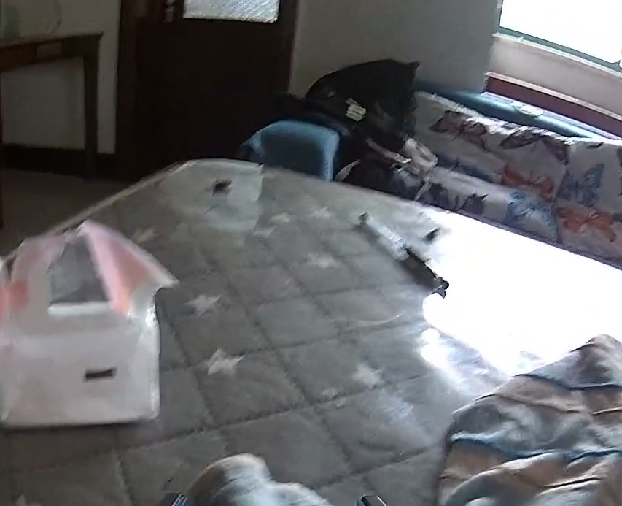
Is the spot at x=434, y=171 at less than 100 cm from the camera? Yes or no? No.
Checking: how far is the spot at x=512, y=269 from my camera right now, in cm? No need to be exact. 53 cm.
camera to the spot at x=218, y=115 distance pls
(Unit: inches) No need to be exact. 100 in.
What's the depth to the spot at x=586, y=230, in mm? 1737 mm.
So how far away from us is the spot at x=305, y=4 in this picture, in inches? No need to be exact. 83 in.
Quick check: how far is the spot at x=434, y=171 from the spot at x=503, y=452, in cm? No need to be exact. 162 cm.
